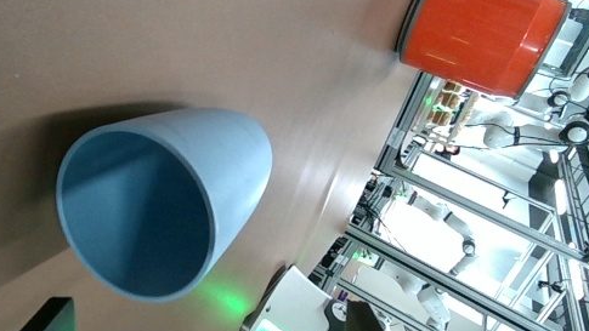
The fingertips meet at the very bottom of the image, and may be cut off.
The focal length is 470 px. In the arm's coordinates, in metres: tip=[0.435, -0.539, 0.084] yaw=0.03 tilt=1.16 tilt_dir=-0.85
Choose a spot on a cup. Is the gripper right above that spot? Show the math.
Cup: at (199, 175)
Where the gripper would land: (31, 206)
Gap right in the image ≈ 0.042 m
Gap up in the image ≈ 0.019 m
Image right, in the arm's axes = (cos(yaw), sin(yaw)) = (cos(0.03), sin(0.03)) = (1.000, 0.030)
Image up, in the arm's axes = (-sin(yaw), cos(yaw)) = (-0.030, 1.000)
Move = gap right × image right + gap up × image up = 0.042 × (1.000, 0.030) + 0.019 × (-0.030, 1.000) = (0.041, 0.020) m
Goal = tip + move = (0.435, -0.539) + (0.041, 0.020) = (0.476, -0.519) m
Distance to move = √(0.041² + 0.020²) = 0.046 m
Lined up (within 0.02 m)? 0.046 ≥ 0.02, so no
